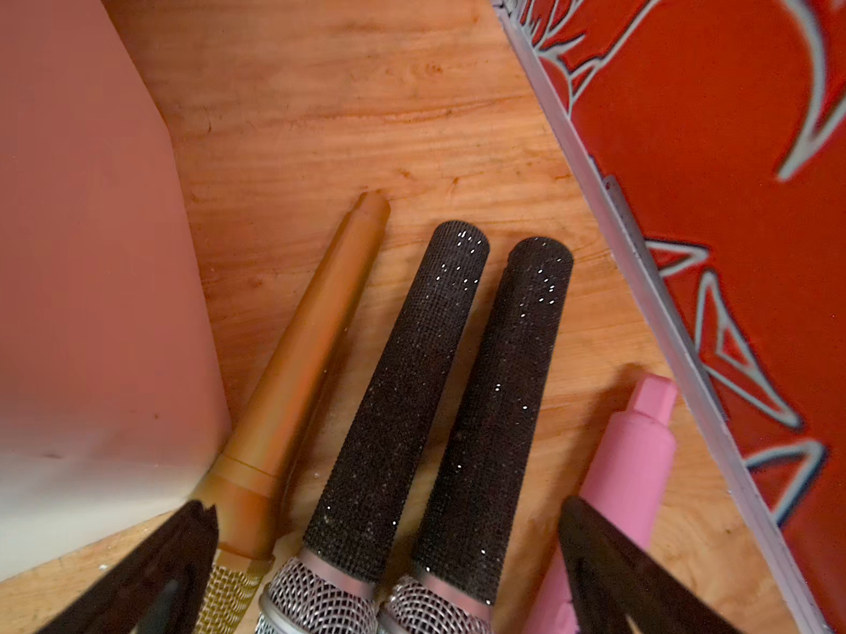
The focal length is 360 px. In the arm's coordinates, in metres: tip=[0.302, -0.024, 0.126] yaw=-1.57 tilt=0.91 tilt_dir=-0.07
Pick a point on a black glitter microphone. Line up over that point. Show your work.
Black glitter microphone: pixel (438, 607)
Spot straight below the gripper: (372, 511)
Gap right in the picture ≈ 0.028 m
Gap up in the picture ≈ -0.033 m
Picture right, in the arm's axes = (cos(yaw), sin(yaw)) = (cos(-1.57), sin(-1.57)) = (0.001, -1.000)
Picture up, in the arm's axes = (-sin(yaw), cos(yaw)) = (1.000, 0.001)
Move = gap right * picture right + gap up * picture up = 0.028 * (0.001, -1.000) + (-0.033) * (1.000, 0.001) = (-0.033, -0.028) m
New position = tip + move = (0.302, -0.024) + (-0.033, -0.028) = (0.269, -0.052) m
Distance to move = sqrt((-0.033)^2 + (-0.028)^2) = 0.043 m
Lined up before the move (within 0.02 m)? 0.043 >= 0.02, so no
